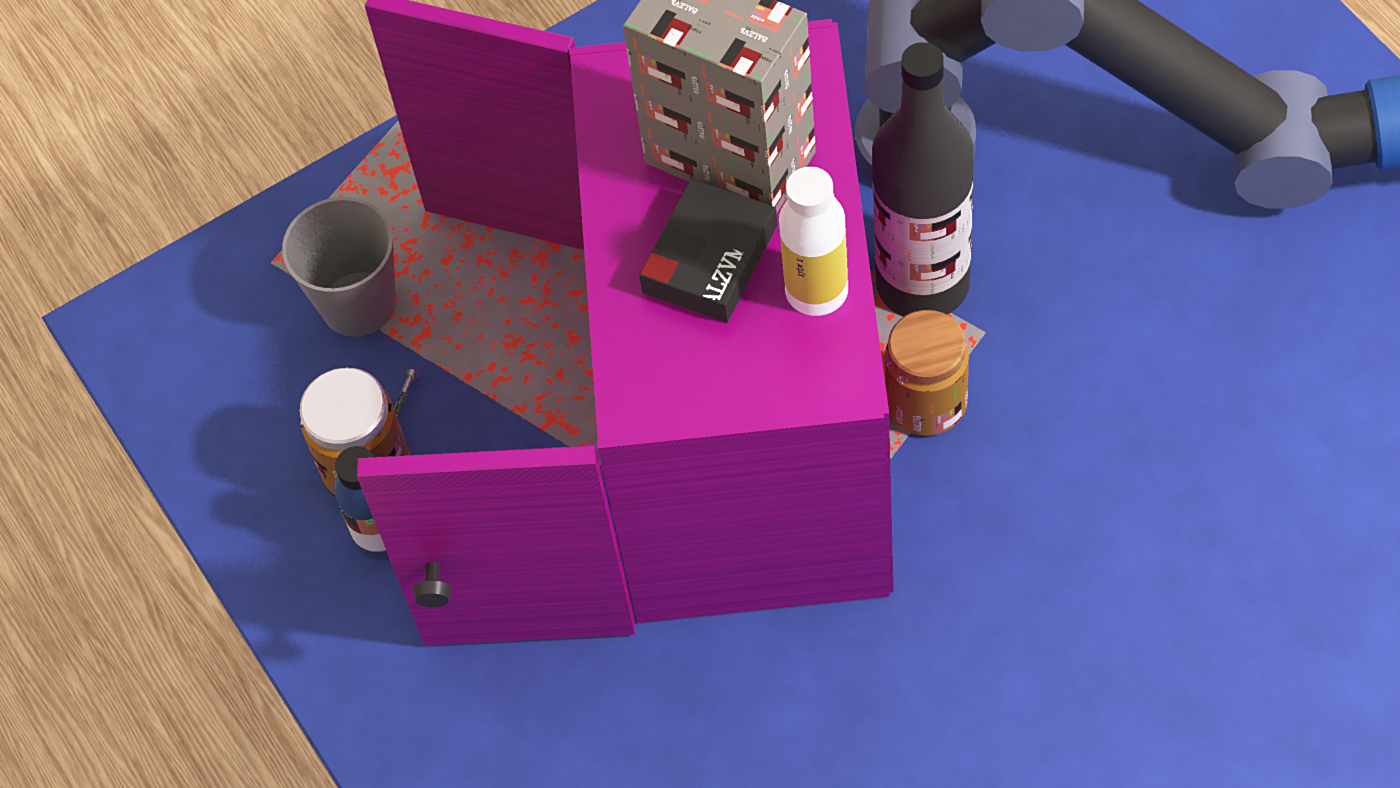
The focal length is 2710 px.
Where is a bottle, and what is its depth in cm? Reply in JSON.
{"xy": [922, 194], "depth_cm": 201.1}
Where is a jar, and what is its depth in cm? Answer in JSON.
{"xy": [348, 419], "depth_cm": 204.5}
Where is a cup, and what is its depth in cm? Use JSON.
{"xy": [344, 259], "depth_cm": 221.3}
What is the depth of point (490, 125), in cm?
210.0
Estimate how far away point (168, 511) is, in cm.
214.0
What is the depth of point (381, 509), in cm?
186.1
